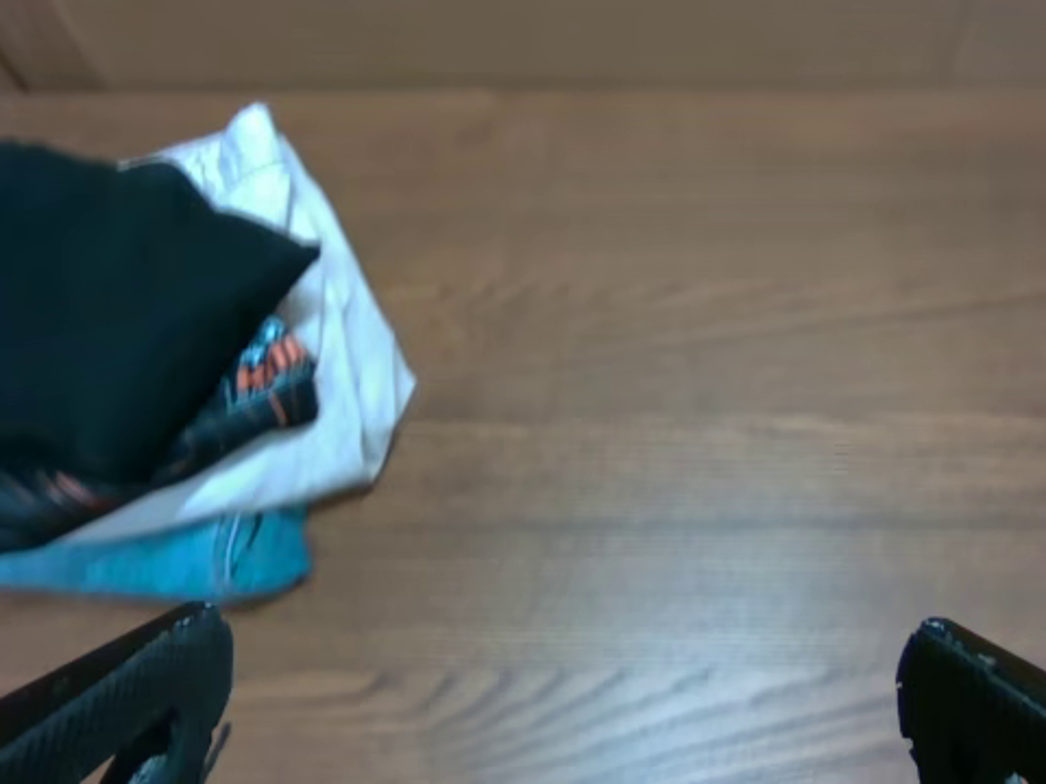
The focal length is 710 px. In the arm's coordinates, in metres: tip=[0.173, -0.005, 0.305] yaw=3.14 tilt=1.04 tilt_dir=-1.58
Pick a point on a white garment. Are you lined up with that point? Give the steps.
White garment: at (319, 458)
Going straight down, the gripper lands: below the image
Error right in the image ≈ -0.140 m
Error up in the image ≈ 0.171 m
Image right, in the arm's axes = (cos(yaw), sin(yaw)) = (cos(3.14), sin(3.14)) = (-1.000, 0.002)
Image up, in the arm's axes = (-sin(yaw), cos(yaw)) = (-0.002, -1.000)
Move = error right * image right + error up * image up = -0.140 * (-1.000, 0.002) + 0.171 * (-0.002, -1.000) = (0.140, -0.171) m
Goal = tip + move = (0.173, -0.005) + (0.140, -0.171) = (0.313, -0.176) m
Distance to move = sqrt(0.140^2 + (-0.171)^2) = 0.221 m
Lined up (within 0.02 m)? 0.221 >= 0.02, so no
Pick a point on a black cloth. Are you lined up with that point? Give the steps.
Black cloth: at (77, 295)
Going straight down, the gripper lands: below the image
Error right in the image ≈ -0.249 m
Error up in the image ≈ 0.215 m
Image right, in the arm's axes = (cos(yaw), sin(yaw)) = (cos(3.14), sin(3.14)) = (-1.000, 0.002)
Image up, in the arm's axes = (-sin(yaw), cos(yaw)) = (-0.002, -1.000)
Move = error right * image right + error up * image up = -0.249 * (-1.000, 0.002) + 0.215 * (-0.002, -1.000) = (0.249, -0.215) m
Goal = tip + move = (0.173, -0.005) + (0.249, -0.215) = (0.422, -0.220) m
Distance to move = sqrt(0.249^2 + (-0.215)^2) = 0.329 m
Lined up (within 0.02 m)? 0.329 >= 0.02, so no
